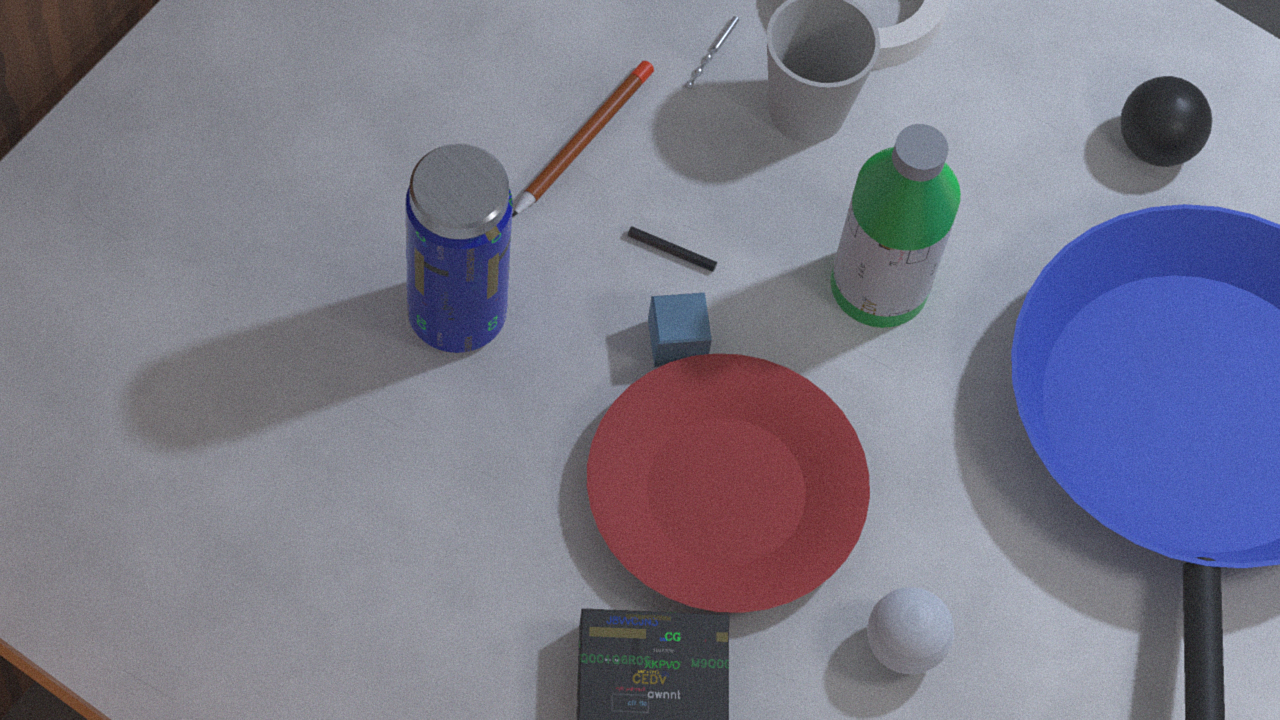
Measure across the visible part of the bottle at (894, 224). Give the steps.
Real span ≈ 5.9 cm
Opposite edges: (848, 211), (947, 239)
Span in the image = sqrt((947 - 848)^2 + (239 - 211)^2) = 103 px
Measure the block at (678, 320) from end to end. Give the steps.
Real span ≈ 3.9 cm
Opposite edges: (675, 294), (683, 358)
Span in the image = sqrt((683 - 675)^2 + (358 - 294)^2) = 64 px
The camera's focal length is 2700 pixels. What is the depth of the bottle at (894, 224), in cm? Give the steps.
Distance = focal length * real span / span in the image = 2700 * 5.9 / 103 = 154.7 cm
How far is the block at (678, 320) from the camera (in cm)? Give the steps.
Distance = focal length * real span / span in the image = 2700 * 3.9 / 64 = 164.5 cm
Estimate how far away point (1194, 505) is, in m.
1.600
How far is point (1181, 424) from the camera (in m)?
1.624
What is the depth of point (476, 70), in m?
1.709
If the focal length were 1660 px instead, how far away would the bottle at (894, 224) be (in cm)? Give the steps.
Distance = focal length * real span / span in the image = 1660 * 5.9 / 103 = 95.1 cm
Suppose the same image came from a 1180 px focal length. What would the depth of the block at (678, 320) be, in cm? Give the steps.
Distance = focal length * real span / span in the image = 1180 * 3.9 / 64 = 71.9 cm
